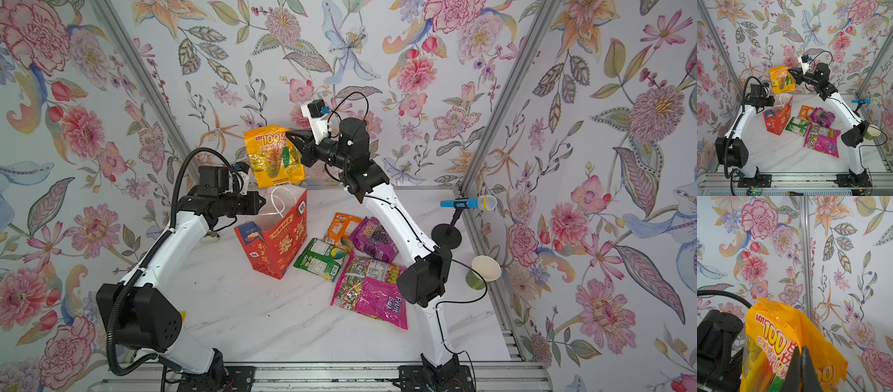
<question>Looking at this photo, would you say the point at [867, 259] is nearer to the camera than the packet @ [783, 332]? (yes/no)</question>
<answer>No.</answer>
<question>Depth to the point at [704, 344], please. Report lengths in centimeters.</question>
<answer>19.1 cm.</answer>
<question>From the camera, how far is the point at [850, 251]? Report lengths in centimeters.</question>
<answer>39.1 cm.</answer>
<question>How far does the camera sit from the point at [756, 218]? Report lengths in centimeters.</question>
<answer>49.4 cm.</answer>
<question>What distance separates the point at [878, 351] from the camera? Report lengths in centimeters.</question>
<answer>38.7 cm.</answer>
